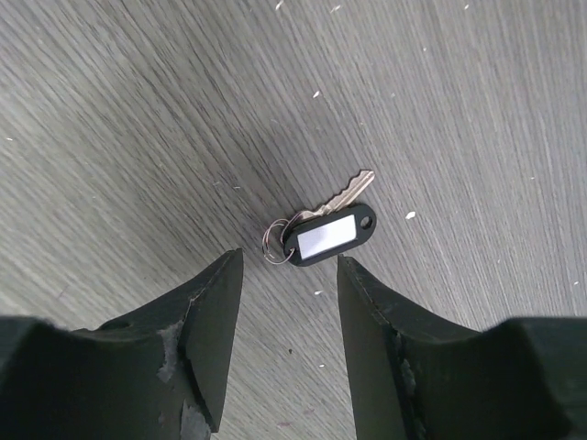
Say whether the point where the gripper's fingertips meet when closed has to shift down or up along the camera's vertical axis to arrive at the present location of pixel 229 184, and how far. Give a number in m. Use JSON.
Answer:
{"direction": "up", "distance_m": 0.032}

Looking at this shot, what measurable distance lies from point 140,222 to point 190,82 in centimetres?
5.5

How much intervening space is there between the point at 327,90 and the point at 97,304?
127 millimetres

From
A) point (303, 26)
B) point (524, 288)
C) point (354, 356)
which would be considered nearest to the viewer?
point (354, 356)

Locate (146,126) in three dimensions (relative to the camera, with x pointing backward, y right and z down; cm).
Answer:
(-12.7, -5.3, -3.3)

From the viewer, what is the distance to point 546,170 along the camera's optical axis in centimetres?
20.6

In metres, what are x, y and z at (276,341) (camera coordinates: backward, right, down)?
(-0.182, -0.009, 0.062)

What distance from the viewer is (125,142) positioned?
12.6 cm

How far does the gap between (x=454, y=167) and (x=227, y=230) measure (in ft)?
0.386

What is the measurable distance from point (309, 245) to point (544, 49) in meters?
0.151

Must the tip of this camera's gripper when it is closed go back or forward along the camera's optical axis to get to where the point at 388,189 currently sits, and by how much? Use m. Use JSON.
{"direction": "forward", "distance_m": 0.023}

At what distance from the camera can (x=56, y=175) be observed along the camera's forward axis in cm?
12.3

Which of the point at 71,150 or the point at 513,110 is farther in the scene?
the point at 513,110

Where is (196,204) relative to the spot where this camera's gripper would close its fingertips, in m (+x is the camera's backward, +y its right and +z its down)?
(0.006, -0.036, -0.024)

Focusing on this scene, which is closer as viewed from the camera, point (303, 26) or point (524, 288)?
point (303, 26)

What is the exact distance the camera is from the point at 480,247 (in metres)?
0.210

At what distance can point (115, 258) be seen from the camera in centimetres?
13.9

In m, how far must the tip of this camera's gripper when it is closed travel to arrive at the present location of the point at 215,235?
0.033

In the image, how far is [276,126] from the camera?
0.470 feet

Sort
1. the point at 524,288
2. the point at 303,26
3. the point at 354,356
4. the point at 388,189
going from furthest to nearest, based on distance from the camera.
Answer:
the point at 524,288
the point at 388,189
the point at 303,26
the point at 354,356

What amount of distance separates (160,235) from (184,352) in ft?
0.259

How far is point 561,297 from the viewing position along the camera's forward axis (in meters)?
0.260

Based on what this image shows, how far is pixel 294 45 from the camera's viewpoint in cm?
13.5

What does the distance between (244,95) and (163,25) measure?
35 mm

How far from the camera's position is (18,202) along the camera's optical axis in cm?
12.2

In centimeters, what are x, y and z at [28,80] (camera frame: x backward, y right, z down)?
(-11.1, -8.3, -4.4)

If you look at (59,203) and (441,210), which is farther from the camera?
(441,210)
